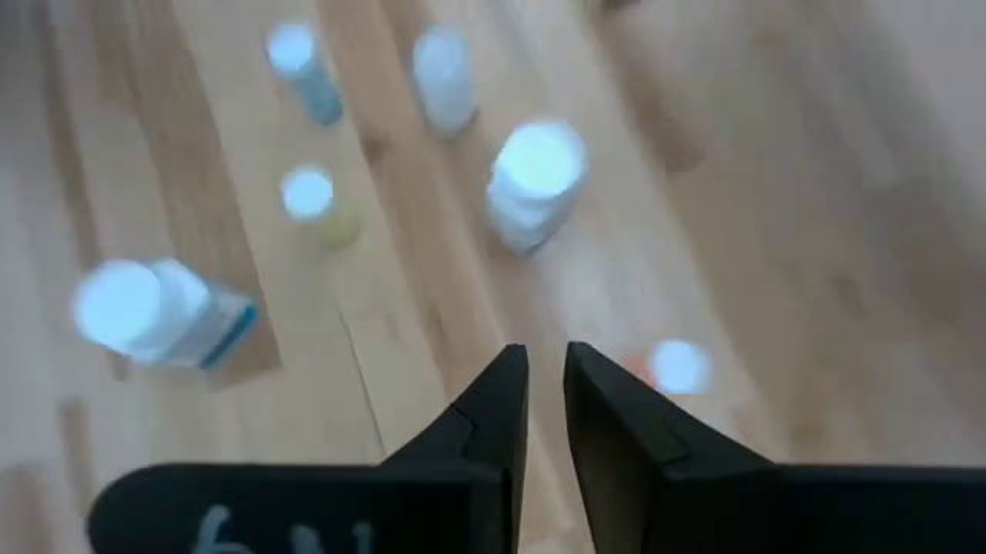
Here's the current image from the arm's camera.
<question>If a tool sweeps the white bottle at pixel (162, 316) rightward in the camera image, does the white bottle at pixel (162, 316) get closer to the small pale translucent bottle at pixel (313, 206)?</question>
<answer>yes</answer>
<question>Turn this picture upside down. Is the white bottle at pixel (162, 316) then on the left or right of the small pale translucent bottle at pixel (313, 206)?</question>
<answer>right</answer>
